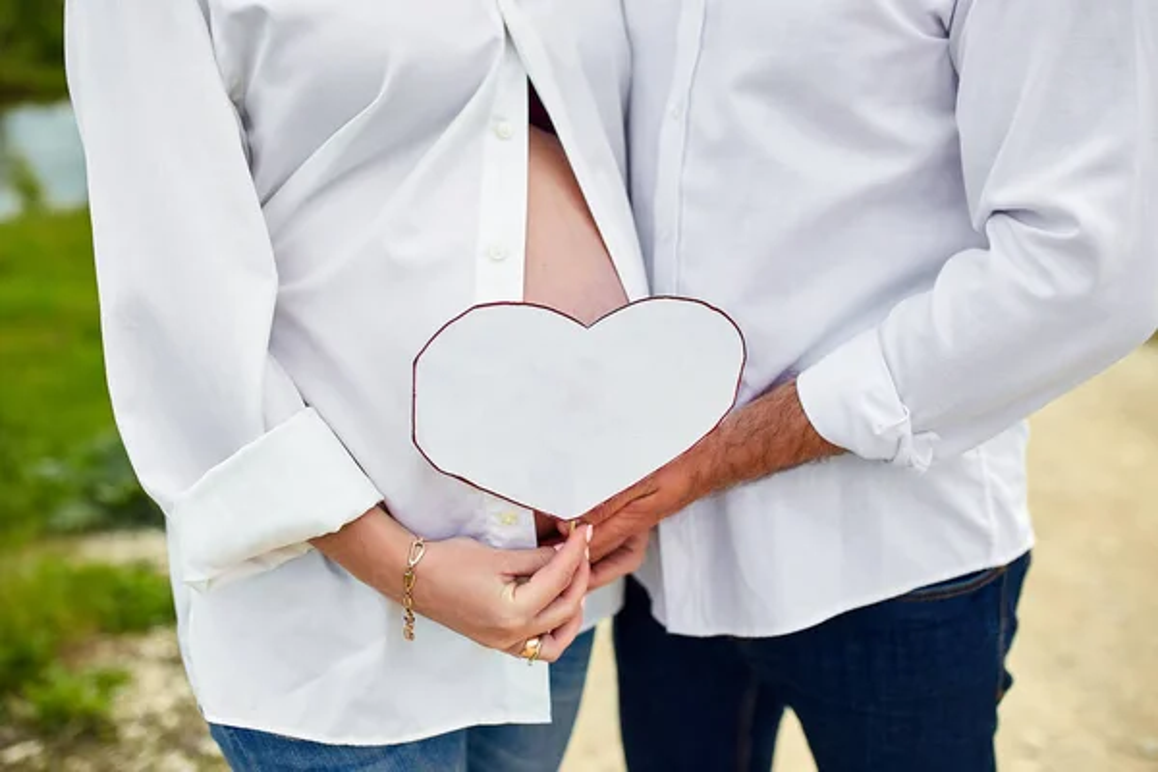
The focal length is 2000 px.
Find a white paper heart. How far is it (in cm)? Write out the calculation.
Location: (572, 398)
Edge pixels: (413, 425), (742, 367)
Size in the image = √((742 − 413)² + (425 − 367)²) = 334 px
Real size ≈ 21.5 cm
Distance = focal length × real size / size in the image = 2000 × 21.5 / 334 = 128.7 cm
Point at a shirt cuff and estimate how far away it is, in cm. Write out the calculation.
Location: (269, 502)
Edge pixels: (178, 558), (348, 454)
Size in the image = √((348 − 178)² + (558 − 454)²) = 199 px
Real size ≈ 13.0 cm
Distance = focal length × real size / size in the image = 2000 × 13.0 / 199 = 130.7 cm
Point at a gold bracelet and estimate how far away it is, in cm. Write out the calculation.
Location: (410, 587)
Edge pixels: (404, 637), (417, 537)
Size in the image = √((417 − 404)² + (637 − 537)²) = 101 px
Real size ≈ 6.7 cm
Distance = focal length × real size / size in the image = 2000 × 6.7 / 101 = 132.7 cm
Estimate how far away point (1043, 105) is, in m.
1.25
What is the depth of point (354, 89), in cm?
132.2
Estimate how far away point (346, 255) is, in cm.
133.4
